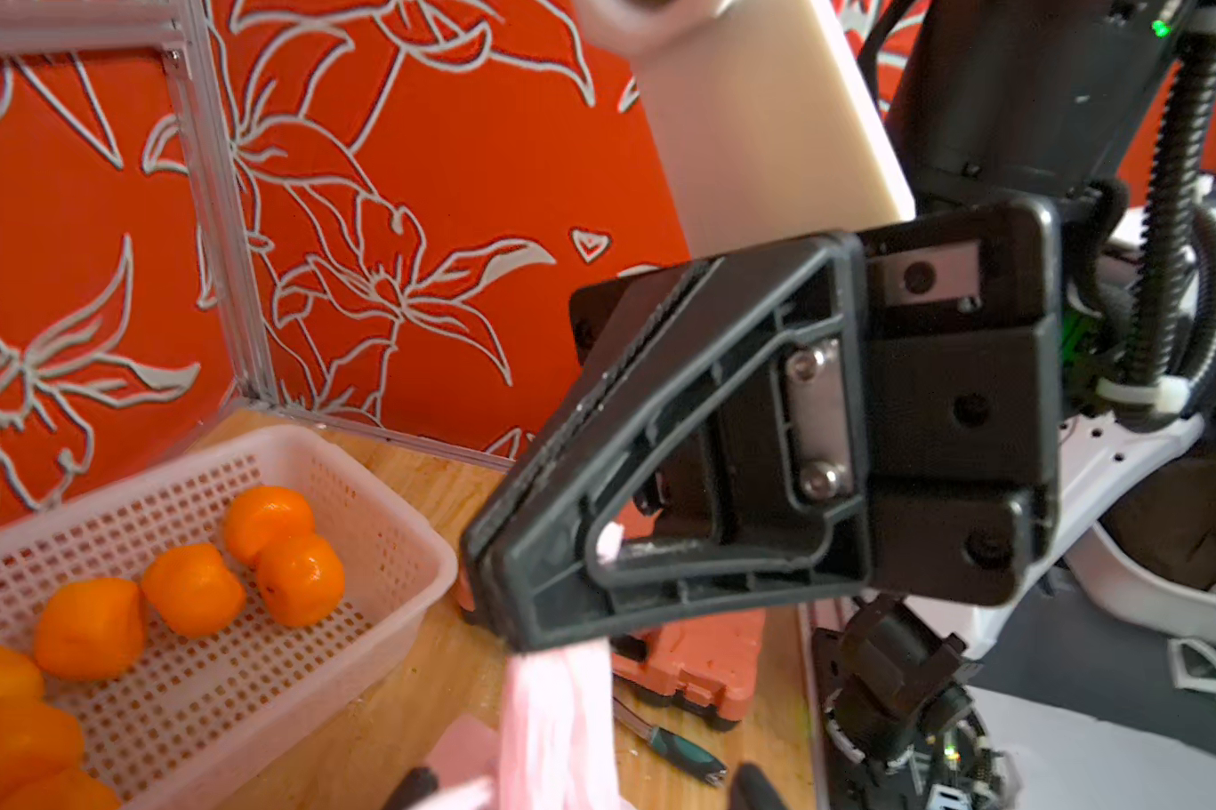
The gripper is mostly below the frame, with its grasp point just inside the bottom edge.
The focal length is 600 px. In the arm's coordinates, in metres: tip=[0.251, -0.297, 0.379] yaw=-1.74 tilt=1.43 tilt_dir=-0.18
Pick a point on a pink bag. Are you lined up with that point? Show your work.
Pink bag: at (550, 773)
Going straight down, the gripper lands at: (583, 795)
Error right in the image ≈ -0.006 m
Error up in the image ≈ -0.001 m
Image right, in the arm's axes = (cos(yaw), sin(yaw)) = (cos(-1.74), sin(-1.74)) = (-0.168, -0.986)
Image up, in the arm's axes = (-sin(yaw), cos(yaw)) = (0.986, -0.168)
Move = error right × image right + error up × image up = -0.006 × (-0.168, -0.986) + (-0.001) × (0.986, -0.168) = (0.000, 0.006) m
Target = tip + move = (0.251, -0.297) + (0.000, 0.006) = (0.251, -0.291) m
Distance to move = √(0.000² + 0.006²) = 0.006 m
Lined up (within 0.02 m)? 0.006 < 0.02, so yes
